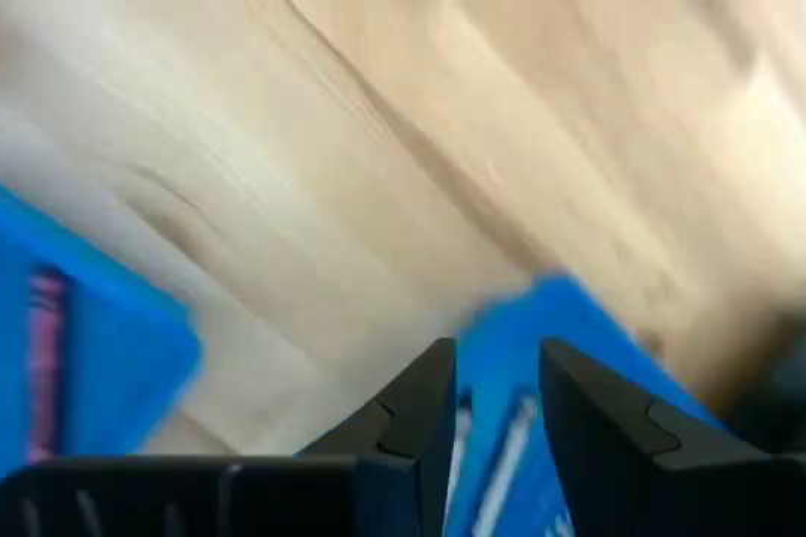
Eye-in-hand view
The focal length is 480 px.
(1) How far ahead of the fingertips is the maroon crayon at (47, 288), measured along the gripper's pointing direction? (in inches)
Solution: around 2 inches
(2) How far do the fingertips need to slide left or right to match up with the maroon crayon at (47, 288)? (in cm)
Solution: left by 15 centimeters
